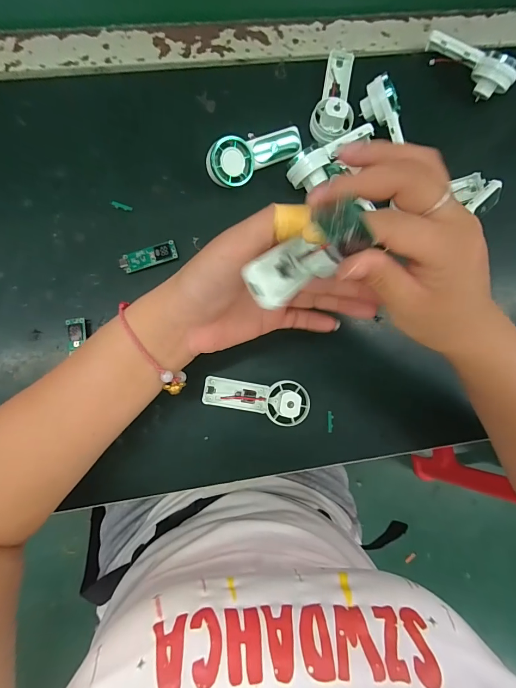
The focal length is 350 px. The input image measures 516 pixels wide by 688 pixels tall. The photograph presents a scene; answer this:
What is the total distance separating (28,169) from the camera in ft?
1.050

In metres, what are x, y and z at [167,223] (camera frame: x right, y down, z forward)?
(-0.085, -0.113, 0.328)

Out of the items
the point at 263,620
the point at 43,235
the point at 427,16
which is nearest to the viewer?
the point at 263,620

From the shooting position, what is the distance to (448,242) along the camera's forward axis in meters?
0.167

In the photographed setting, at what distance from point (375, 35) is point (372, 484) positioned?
105.5 centimetres

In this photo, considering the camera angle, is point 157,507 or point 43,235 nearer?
point 43,235

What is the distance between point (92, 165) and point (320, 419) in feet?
1.051

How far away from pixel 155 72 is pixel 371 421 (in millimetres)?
392

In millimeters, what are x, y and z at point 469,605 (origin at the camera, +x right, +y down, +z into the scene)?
(617, 763, 1017)

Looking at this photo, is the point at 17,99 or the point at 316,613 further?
the point at 17,99

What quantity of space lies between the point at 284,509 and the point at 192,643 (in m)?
0.198

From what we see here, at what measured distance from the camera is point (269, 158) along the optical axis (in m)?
0.317

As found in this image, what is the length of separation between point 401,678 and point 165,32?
1.682 ft

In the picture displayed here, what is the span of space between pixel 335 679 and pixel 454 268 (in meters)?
0.200

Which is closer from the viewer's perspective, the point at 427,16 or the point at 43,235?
the point at 43,235

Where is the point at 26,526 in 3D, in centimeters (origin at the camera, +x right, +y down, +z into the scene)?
(-15.0, 11.8, 22.6)

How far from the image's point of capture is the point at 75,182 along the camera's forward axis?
1.067 ft

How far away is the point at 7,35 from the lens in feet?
1.068

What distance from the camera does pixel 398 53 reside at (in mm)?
358

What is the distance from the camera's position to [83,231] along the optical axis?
1.055 ft

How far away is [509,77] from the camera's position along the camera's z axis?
0.332 m

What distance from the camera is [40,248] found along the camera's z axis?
314mm

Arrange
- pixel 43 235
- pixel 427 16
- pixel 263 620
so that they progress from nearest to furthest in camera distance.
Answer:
pixel 263 620, pixel 43 235, pixel 427 16
